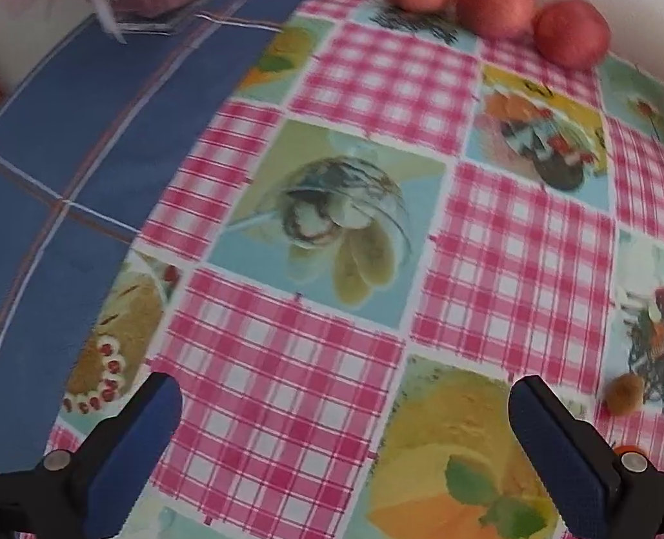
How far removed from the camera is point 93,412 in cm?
18.1

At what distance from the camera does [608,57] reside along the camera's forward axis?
0.30 metres

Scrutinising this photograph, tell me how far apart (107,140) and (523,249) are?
0.30 m

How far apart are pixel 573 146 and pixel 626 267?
0.323 feet

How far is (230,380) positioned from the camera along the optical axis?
0.623ft

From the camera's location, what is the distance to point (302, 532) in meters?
0.16

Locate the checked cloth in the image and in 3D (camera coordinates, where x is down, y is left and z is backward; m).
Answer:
(271, 367), at (0.049, 0.030, -0.193)

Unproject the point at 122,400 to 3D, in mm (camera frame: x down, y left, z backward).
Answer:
(71, 112, -184)

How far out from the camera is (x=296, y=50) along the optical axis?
11.03 inches

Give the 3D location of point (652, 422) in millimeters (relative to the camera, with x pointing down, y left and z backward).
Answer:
(97, -197, -171)

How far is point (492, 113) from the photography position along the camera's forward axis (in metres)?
0.25

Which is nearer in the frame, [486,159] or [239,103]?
[486,159]

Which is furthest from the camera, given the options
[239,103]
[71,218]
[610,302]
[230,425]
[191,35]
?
[191,35]

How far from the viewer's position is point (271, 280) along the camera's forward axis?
0.689 feet

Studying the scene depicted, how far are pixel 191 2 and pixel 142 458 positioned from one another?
399 millimetres

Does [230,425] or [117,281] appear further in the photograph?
[117,281]

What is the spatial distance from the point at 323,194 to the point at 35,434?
23.2 cm

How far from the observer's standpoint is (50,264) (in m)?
0.21
